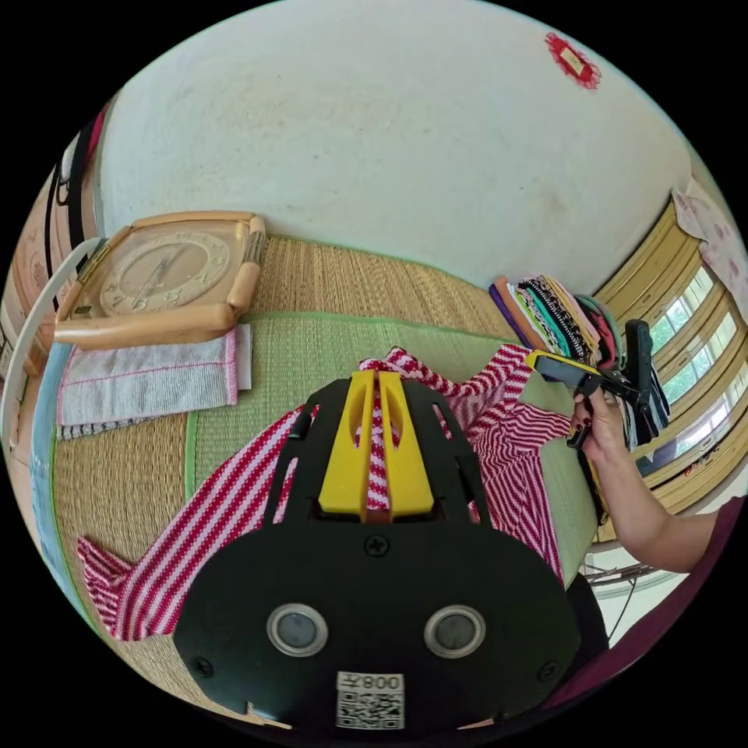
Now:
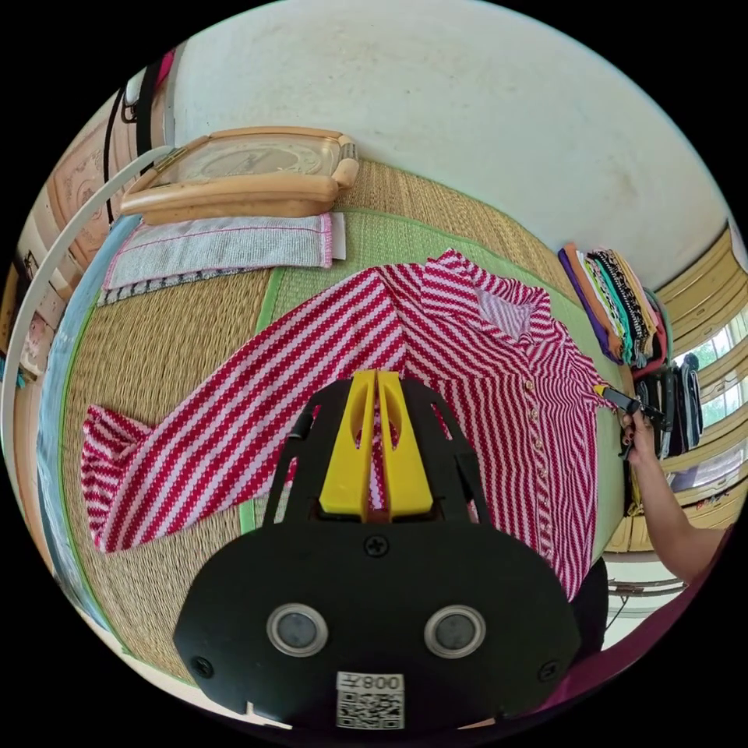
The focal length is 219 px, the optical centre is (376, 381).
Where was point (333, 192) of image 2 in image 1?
[227, 320]
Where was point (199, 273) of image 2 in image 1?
[129, 420]
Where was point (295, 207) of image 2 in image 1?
[200, 335]
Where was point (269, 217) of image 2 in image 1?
[179, 348]
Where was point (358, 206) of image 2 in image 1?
[266, 308]
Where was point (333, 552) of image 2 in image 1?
on the gripper
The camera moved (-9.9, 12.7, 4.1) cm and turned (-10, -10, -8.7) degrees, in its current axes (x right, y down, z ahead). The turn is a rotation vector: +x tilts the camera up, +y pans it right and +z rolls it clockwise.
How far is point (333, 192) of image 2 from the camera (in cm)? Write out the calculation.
Same point in image 1: (227, 320)
Lens distortion: too large to triangulate
Depth by eye ≈ 28.1 cm
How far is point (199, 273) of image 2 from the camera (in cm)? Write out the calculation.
Same point in image 1: (129, 420)
Lens distortion: too large to triangulate
Depth by eye ≈ 24.9 cm
